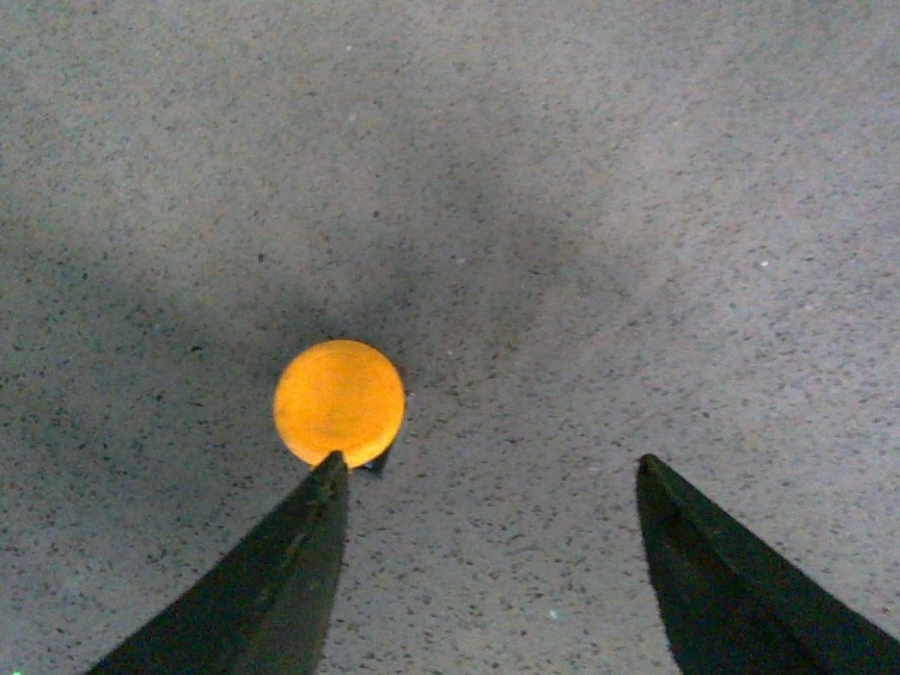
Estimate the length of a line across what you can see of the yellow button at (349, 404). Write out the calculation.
Real size ~ 3.8 cm
Edges: (274, 404), (404, 404)
Size in the image = 404 - 274 = 130 px
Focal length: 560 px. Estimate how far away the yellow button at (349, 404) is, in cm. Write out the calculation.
Distance = focal length * real size / size in the image = 560 * 3.8 / 130 = 16.4 cm
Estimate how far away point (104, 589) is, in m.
0.21
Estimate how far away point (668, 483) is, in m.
0.09
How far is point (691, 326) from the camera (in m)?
0.25
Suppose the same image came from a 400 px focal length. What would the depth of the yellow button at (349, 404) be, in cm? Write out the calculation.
Distance = focal length * real size / size in the image = 400 * 3.8 / 130 = 11.7 cm
